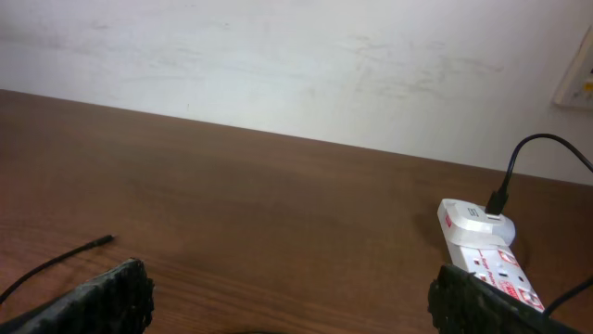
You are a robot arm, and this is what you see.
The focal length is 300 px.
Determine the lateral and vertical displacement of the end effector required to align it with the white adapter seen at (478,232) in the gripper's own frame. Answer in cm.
20.0 centimetres right, 13.0 centimetres down
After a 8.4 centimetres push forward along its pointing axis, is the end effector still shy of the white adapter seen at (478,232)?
yes
